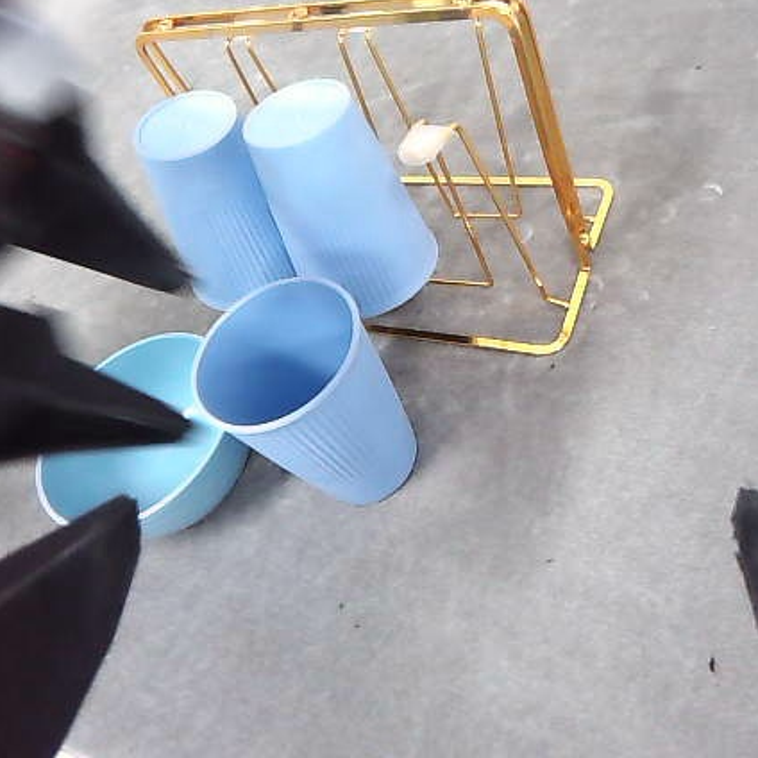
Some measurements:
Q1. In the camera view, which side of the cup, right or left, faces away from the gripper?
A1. left

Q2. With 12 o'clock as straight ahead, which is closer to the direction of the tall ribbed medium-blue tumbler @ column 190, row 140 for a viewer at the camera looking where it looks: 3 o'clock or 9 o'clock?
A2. 9 o'clock

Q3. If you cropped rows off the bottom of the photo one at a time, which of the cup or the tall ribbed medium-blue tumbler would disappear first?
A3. the cup

